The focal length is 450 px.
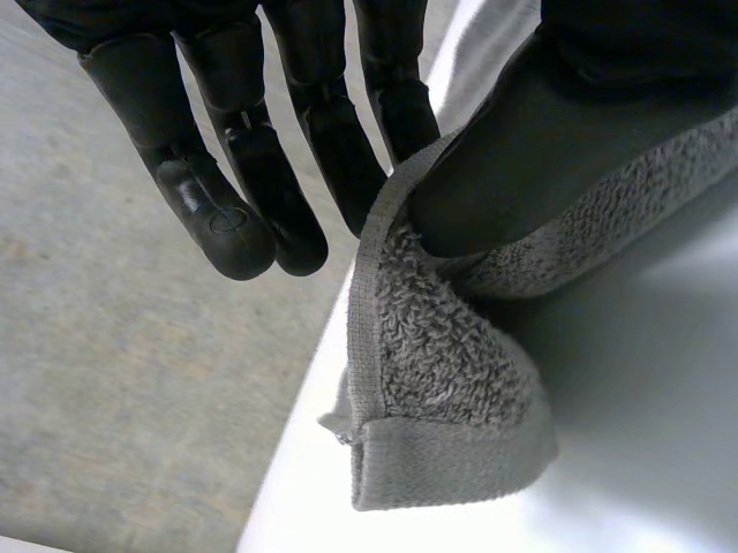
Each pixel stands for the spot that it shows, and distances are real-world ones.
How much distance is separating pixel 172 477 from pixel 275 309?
0.262 meters

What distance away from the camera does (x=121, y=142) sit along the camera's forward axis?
607 mm

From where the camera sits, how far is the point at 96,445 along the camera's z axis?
57.6 centimetres

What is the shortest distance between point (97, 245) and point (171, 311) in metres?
0.126

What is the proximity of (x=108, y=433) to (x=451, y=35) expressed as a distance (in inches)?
30.54

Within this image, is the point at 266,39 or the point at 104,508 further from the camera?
the point at 266,39

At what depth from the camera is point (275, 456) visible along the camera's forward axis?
634mm

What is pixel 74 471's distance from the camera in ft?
1.860

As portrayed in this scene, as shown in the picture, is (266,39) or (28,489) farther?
(266,39)

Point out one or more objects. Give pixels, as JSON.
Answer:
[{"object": "towel", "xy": [445, 392]}, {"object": "table", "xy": [657, 380]}]

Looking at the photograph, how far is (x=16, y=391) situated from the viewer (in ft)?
1.814

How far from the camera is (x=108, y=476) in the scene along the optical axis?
22.79 inches

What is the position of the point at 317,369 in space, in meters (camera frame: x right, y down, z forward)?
(-0.072, 0.123, 0.626)

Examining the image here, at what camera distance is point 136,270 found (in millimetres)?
603

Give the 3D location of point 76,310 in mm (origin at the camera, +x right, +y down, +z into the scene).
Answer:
(-378, 39, 578)

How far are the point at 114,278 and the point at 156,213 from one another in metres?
0.101

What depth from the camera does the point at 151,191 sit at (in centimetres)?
61.5
